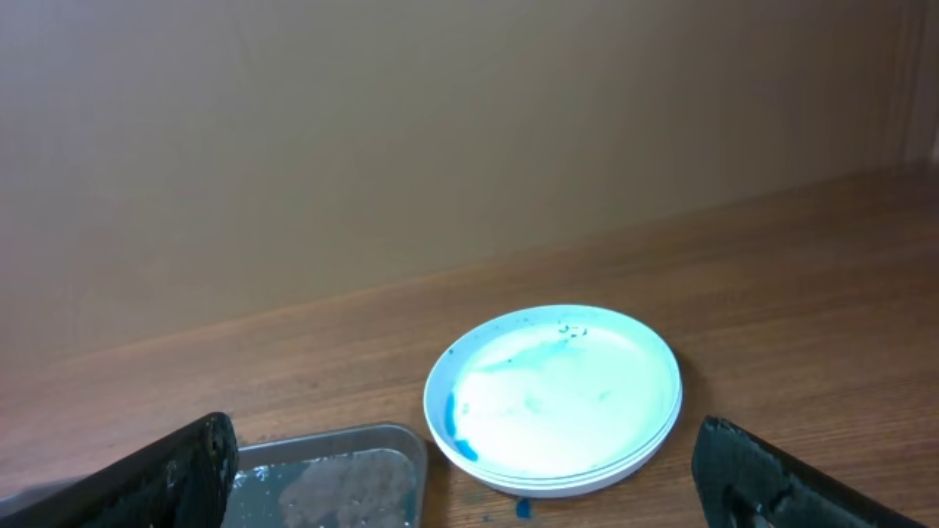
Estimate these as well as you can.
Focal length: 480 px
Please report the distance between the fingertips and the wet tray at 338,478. 0.297 m
